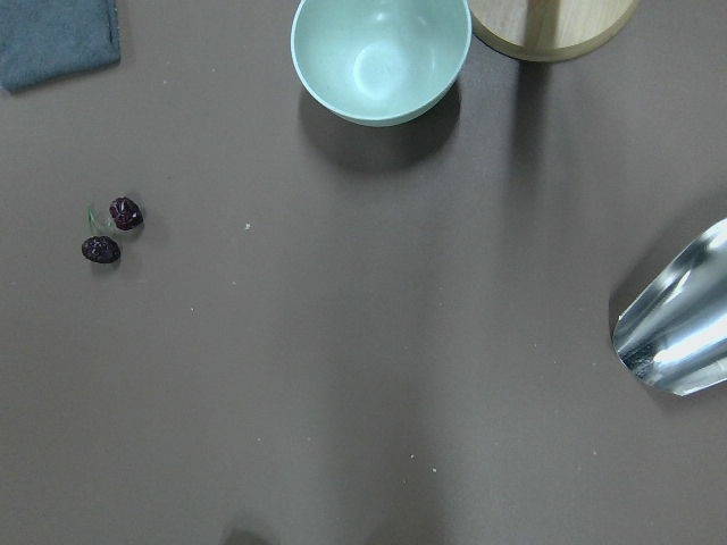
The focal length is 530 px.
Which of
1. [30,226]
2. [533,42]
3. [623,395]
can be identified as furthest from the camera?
[30,226]

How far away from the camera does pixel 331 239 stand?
1.415 ft

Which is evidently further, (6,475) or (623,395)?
(6,475)

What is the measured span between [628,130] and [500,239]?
129mm

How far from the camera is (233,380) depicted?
1.410 feet

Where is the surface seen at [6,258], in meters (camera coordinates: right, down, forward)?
(-0.325, -0.011, 0.475)

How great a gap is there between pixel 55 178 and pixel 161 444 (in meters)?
0.258

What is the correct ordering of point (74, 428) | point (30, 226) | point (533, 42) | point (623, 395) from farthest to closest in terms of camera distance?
point (30, 226), point (74, 428), point (533, 42), point (623, 395)

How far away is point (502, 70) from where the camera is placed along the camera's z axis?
16.79 inches

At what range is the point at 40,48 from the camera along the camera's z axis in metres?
0.483

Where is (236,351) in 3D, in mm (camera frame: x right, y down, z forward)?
(-105, 66, 432)

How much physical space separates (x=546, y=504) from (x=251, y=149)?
1.199 feet

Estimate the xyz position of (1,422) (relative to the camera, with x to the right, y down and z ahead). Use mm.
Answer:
(-317, 133, 456)

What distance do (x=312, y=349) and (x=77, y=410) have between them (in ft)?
0.695

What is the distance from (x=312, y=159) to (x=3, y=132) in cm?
30.1

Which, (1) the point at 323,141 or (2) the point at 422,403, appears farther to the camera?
(1) the point at 323,141

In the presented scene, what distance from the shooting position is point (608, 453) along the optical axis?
382 mm

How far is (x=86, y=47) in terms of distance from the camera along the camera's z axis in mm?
477

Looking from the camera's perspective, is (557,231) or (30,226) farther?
(30,226)

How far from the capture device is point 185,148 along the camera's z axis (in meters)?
0.461

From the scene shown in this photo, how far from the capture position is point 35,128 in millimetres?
486

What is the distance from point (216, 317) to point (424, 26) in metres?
0.291

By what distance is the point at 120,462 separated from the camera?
1.430 feet
